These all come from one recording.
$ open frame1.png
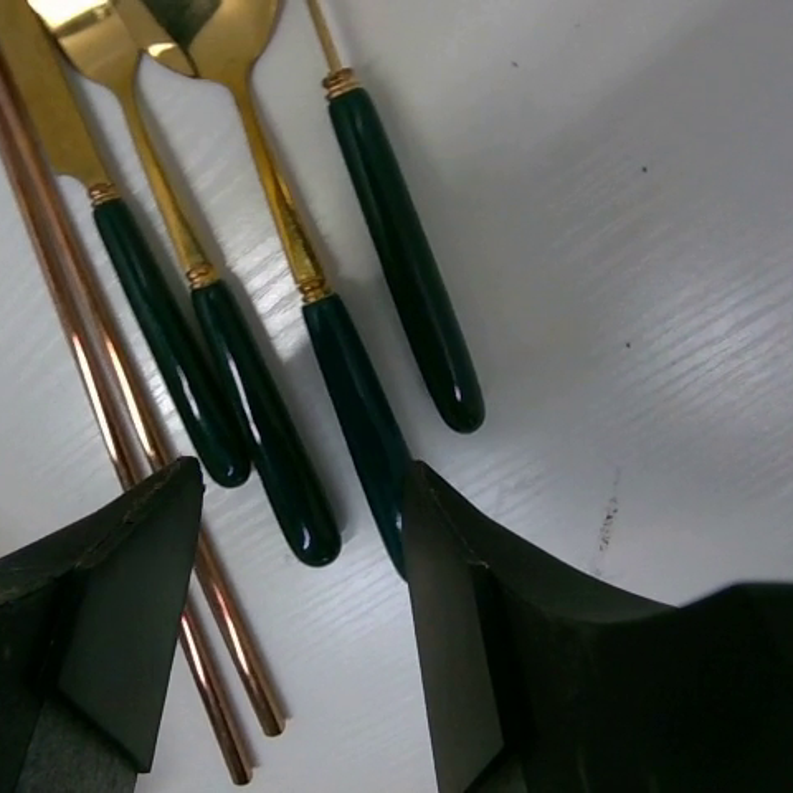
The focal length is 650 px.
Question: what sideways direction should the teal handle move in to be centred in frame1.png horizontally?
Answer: right

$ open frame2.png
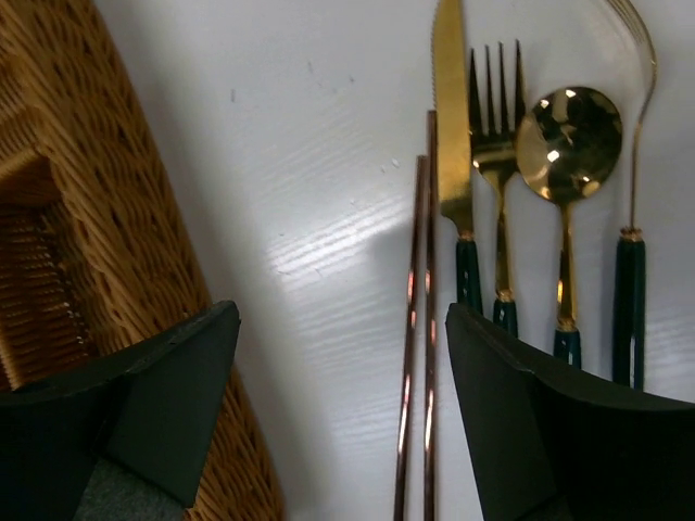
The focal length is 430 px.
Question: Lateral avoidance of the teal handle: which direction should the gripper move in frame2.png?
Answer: left

